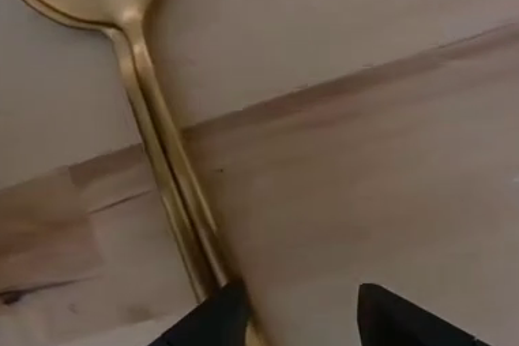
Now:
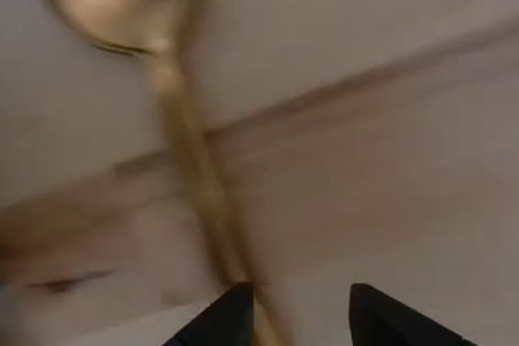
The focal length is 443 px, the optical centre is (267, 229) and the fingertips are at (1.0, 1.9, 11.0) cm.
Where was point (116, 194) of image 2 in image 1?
[76, 195]
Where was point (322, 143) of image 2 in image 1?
[307, 146]
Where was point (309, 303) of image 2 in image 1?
[295, 315]
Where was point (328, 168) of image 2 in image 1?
[314, 172]
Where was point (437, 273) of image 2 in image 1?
[429, 286]
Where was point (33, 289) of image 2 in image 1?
out of view
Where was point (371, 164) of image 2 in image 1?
[359, 170]
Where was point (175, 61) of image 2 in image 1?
[144, 39]
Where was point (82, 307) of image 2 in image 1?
[35, 320]
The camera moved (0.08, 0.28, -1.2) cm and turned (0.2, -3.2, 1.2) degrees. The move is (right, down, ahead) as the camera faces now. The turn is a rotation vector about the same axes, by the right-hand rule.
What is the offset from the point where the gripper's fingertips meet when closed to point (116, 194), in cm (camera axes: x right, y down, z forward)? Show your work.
Same point in image 1: (76, 195)
Lens distortion: small
Corrected for the turn = (76, 195) rotated by (-0.2, 3.2, -1.2) degrees = (104, 201)
Parallax in x = 104 - 116 = -12 px
Pixels from centre = 104 - 267 = -163 px
Depth = (focal length × move right - pixels from centre × move ahead) / parallax = (443 × 0.08 - (-163) × (-1.2)) / (-12) = (35.44 - 195.6) / (-12) = -160.16 / (-12) = 13.3 cm
Right of the camera = (x - centre x) × depth / focal length = (116 - 267) × 13.3 / 443 = -4.5 cm
Down from the camera = (y - centre y) × depth / focal length = (194 - 229) × 13.3 / 443 = -1.1 cm
From the fingertips = (right, down, depth) - fingertips = (-4.5, -1.1, 13.3) - (1.0, 1.9, 11.0) = (-5.5, -3.0, 2.3) cm
Would the fingertips close on that exact spot? no
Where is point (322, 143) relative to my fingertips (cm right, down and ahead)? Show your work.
Same point in image 1: (307, 146)
Lens distortion: small
Corrected for the turn = (307, 146) rotated by (-0.2, 3.2, -1.2) degrees = (330, 146)
Parallax in x = 330 - 322 = 8 px, too small to triangulate
Estimated depth ≈ 11.8 cm
Right of the camera = (x - centre x) × depth / focal length = (322 - 267) × 11.8 / 443 = 1.5 cm
Down from the camera = (y - centre y) × depth / focal length = (143 - 229) × 11.8 / 443 = -2.3 cm
From the fingertips = (right, down, depth) - fingertips = (1.5, -2.3, 11.8) - (1.0, 1.9, 11.0) = (0.5, -4.2, 0.8) cm
Would the fingertips close on that exact spot? no
